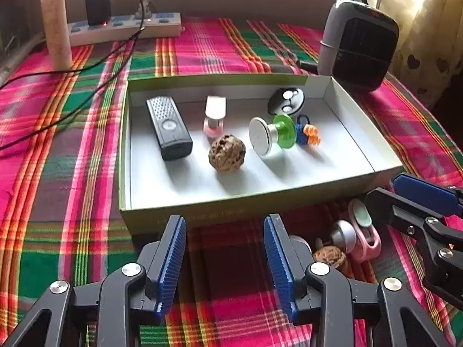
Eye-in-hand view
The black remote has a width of 25 mm.
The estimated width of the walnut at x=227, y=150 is 28 mm.
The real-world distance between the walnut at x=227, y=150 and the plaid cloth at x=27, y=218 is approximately 175 mm.
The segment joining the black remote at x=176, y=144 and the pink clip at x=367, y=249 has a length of 166 mm.
